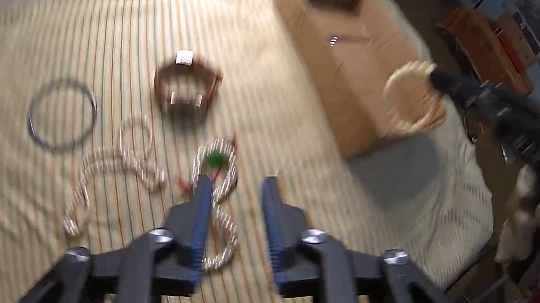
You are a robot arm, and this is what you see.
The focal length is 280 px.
the brown leather-strap wristwatch at [195, 105] est. width:
2.4 in
